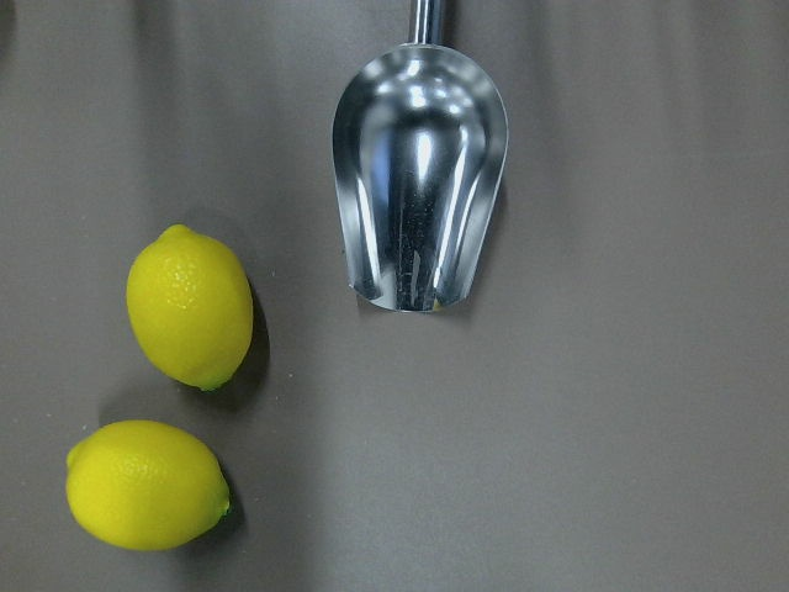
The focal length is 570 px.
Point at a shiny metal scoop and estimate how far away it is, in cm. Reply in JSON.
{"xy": [421, 120], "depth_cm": 31.6}
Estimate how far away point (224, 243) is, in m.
0.36
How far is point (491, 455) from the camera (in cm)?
35.7
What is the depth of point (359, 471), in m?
0.36
